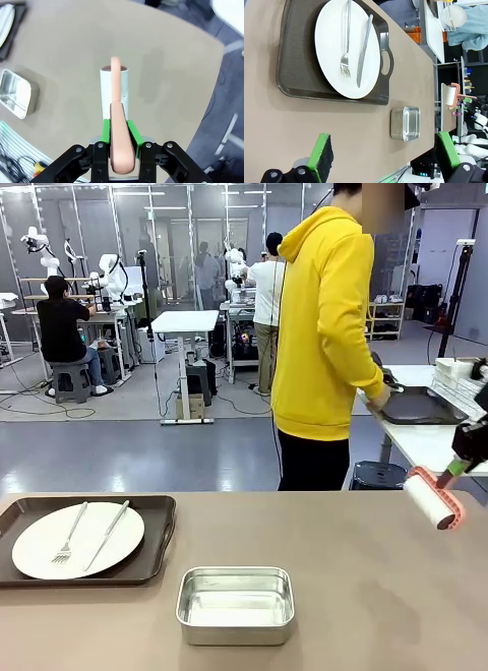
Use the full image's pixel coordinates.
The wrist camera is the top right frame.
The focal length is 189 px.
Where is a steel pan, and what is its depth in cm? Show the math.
Pixel: (404, 124)
Opposite edges: (405, 106), (405, 141)
Apparent size = 141 - 106 = 35 px
Actual size: about 12.1 cm
Depth = focal length * actual size / apparent size = 189 * 12.1 / 35 = 65.3 cm
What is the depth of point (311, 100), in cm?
36.8
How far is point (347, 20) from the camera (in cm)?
45.6
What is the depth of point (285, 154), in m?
0.298
